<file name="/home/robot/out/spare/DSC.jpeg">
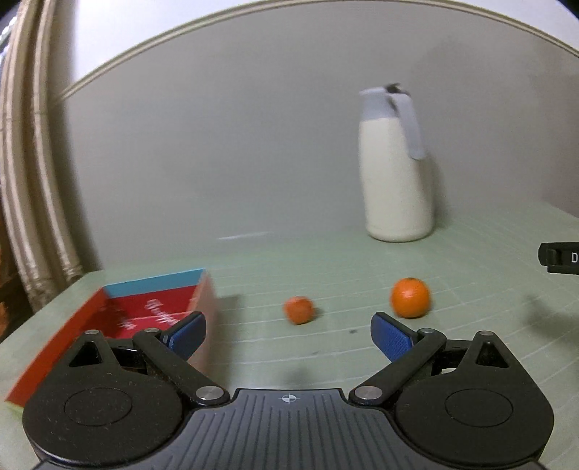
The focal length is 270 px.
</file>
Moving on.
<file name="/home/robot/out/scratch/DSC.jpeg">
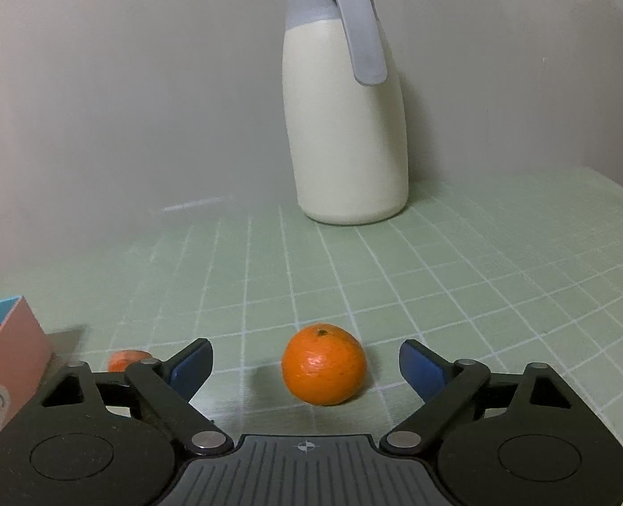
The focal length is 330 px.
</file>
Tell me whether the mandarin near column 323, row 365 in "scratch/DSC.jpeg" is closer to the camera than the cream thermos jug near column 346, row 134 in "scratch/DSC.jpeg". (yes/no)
Yes
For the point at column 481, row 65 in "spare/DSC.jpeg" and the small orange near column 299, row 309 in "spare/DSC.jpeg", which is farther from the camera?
The point at column 481, row 65 in "spare/DSC.jpeg"
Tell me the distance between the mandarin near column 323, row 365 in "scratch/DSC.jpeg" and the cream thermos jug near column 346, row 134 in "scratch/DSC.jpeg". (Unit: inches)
8.8 inches
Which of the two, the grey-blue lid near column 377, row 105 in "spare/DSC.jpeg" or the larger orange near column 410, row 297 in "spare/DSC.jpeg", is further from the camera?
The grey-blue lid
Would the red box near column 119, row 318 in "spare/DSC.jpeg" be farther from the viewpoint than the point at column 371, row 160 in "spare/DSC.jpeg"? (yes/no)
No
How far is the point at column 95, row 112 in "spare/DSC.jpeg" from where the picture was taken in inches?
20.2 inches
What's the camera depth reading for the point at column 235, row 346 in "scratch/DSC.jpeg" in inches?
8.2 inches
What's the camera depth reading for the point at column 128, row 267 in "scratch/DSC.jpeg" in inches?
13.2 inches
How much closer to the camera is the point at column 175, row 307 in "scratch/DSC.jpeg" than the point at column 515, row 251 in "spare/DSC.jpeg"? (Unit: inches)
2.2 inches
